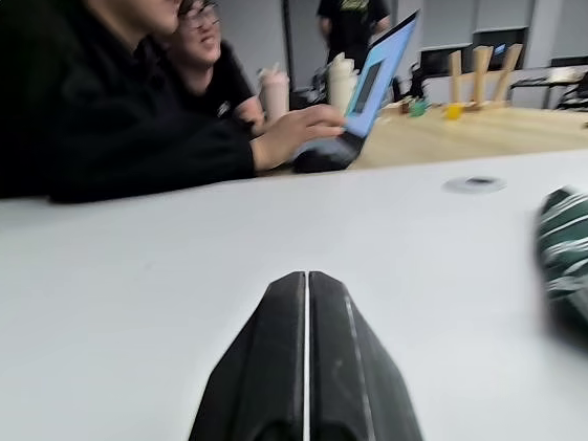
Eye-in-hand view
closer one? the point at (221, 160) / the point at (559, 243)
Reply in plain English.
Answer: That would be the point at (559, 243).
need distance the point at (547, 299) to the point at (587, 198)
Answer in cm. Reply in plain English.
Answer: Around 8.6 cm.
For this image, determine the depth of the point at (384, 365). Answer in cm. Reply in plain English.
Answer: About 6.0 cm.
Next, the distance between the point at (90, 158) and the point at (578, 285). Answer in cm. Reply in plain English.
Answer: roughly 50.9 cm
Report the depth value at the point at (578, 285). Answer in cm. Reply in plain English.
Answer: The depth is 14.8 cm.
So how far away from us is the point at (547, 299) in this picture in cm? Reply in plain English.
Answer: Around 17.7 cm.
